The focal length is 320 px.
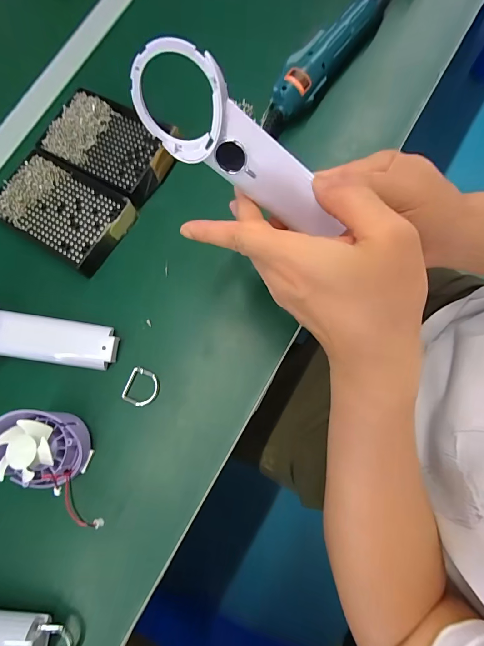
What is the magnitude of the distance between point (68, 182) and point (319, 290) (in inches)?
12.39

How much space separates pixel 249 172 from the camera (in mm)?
228

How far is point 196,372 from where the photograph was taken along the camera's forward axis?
11.84 inches

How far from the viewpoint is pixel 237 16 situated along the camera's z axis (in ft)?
1.554

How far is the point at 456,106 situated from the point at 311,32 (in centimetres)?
131.8

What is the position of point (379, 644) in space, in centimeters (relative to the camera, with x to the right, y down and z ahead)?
(9.8, 23.2, 22.2)

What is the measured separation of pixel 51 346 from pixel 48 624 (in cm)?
22.7

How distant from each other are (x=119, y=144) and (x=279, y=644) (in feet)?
3.698

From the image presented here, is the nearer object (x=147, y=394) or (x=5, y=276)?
(x=147, y=394)

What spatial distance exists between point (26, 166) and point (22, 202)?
42 millimetres

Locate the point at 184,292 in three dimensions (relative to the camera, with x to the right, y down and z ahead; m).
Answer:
(-0.060, -0.029, 0.325)

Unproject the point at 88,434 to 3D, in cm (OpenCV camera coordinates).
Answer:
(-14.2, 10.4, 28.2)

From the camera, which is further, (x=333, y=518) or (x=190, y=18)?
(x=190, y=18)

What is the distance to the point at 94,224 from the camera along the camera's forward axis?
335mm

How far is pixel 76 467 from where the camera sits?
0.269m

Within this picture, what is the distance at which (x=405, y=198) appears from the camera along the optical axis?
9.37 inches

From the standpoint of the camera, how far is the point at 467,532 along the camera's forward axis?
0.235m

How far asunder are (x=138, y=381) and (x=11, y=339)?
4.88 inches

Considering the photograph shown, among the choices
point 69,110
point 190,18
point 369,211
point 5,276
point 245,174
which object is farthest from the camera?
point 190,18

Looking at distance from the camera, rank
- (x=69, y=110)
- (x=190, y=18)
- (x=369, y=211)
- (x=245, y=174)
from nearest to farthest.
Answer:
(x=369, y=211), (x=245, y=174), (x=69, y=110), (x=190, y=18)

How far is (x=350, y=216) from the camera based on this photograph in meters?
0.193

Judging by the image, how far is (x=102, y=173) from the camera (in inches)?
13.90

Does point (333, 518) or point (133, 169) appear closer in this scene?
point (333, 518)
